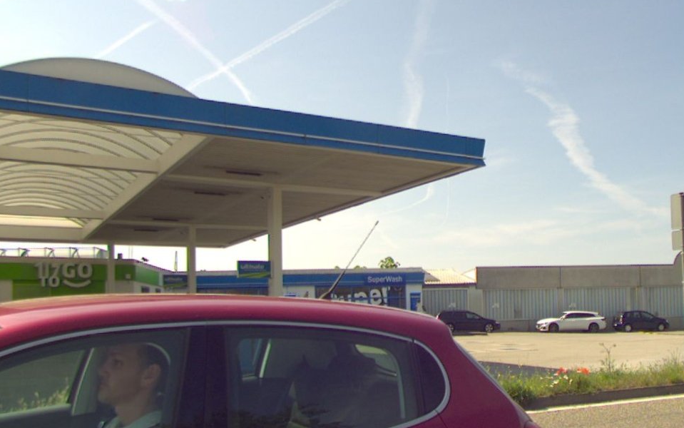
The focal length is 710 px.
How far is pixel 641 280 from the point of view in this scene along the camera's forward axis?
49869 mm

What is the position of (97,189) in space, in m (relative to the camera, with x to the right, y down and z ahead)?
(-8.39, -0.77, 25.22)

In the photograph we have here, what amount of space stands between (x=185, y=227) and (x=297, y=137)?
14336 millimetres

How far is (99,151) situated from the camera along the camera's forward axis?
2082cm

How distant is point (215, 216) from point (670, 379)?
1902cm

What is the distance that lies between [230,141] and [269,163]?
2204mm

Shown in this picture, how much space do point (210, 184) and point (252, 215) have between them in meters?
6.02

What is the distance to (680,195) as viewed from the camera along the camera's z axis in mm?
11974

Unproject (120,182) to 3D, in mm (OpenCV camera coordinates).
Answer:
(-6974, -905, 23169)

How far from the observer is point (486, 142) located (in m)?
18.0

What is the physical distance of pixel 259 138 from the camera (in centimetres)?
1526

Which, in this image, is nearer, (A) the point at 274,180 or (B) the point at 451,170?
(B) the point at 451,170

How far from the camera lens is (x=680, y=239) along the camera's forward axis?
12.0 metres

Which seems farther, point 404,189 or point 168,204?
point 168,204

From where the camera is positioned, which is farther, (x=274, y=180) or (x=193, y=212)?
(x=193, y=212)

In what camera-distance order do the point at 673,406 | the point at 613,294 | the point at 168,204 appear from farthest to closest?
the point at 613,294 > the point at 168,204 > the point at 673,406

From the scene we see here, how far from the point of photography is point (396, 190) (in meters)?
21.5

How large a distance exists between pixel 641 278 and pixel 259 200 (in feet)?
119

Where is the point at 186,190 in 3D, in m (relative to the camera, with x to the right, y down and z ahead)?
(-4.44, -0.63, 20.90)

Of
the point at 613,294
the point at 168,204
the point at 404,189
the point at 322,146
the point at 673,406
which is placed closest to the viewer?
the point at 673,406

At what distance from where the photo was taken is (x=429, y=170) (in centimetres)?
1909

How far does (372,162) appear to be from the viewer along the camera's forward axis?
18.0 meters

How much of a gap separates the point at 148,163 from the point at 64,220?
1482cm
